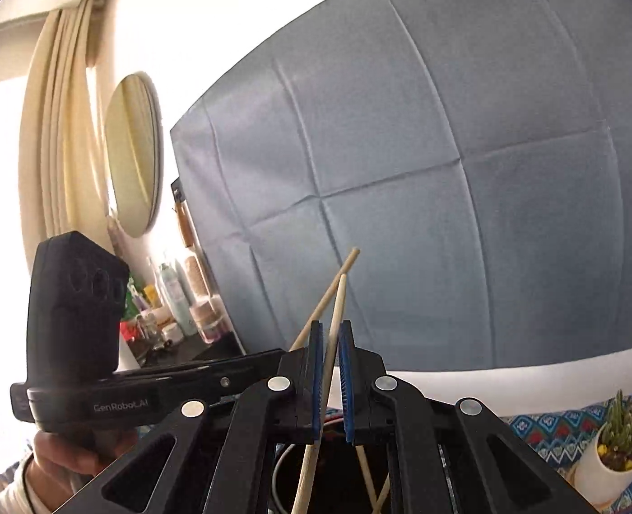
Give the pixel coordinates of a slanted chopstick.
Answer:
(335, 316)

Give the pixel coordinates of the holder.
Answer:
(336, 493)

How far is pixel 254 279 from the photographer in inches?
22.13

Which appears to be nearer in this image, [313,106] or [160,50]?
[313,106]

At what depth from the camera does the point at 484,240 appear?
29.5 centimetres

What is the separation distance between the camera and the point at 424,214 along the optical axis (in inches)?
13.04

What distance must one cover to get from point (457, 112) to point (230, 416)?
0.351 meters

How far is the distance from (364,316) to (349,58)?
39.4 cm

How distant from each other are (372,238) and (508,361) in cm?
28.2

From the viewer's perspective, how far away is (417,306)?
37.6 cm

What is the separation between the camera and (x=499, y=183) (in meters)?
0.265

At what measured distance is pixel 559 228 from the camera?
232mm

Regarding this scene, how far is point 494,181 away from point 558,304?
0.185 metres

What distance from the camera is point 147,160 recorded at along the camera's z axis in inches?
26.49

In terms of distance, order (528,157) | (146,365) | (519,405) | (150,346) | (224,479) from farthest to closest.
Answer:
(150,346)
(146,365)
(519,405)
(528,157)
(224,479)

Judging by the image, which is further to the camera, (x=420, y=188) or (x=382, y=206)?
(x=382, y=206)

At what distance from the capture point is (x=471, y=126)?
0.859ft

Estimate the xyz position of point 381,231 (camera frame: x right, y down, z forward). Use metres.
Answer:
(0.089, -0.035, 0.372)

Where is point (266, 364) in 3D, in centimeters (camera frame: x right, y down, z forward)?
(-2.7, 5.8, 14.0)
